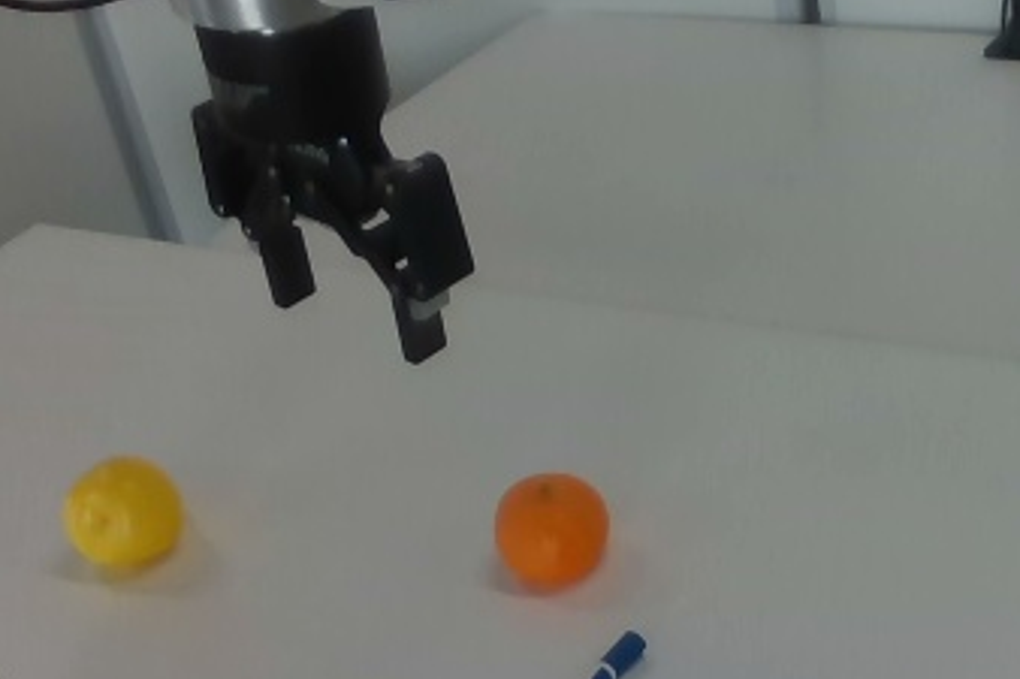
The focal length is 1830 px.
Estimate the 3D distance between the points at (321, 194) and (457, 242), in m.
0.063
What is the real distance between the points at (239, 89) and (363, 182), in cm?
6.5
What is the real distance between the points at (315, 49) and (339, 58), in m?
0.013
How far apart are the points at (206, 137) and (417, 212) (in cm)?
13.5
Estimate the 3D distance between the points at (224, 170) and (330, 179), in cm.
8.2
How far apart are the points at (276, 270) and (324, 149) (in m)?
0.105
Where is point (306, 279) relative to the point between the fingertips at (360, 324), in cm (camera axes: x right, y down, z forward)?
-3.2, -2.3, 2.2
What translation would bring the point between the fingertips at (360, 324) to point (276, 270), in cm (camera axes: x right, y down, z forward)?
-4.2, -2.7, 0.5
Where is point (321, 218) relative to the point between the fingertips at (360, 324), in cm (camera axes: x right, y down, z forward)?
-0.7, -4.5, -4.8
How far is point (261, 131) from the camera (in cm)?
78.2
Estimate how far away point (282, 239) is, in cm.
88.3
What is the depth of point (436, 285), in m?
0.808
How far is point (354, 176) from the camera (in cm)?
80.0
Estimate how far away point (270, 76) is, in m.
0.766
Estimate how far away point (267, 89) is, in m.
0.768
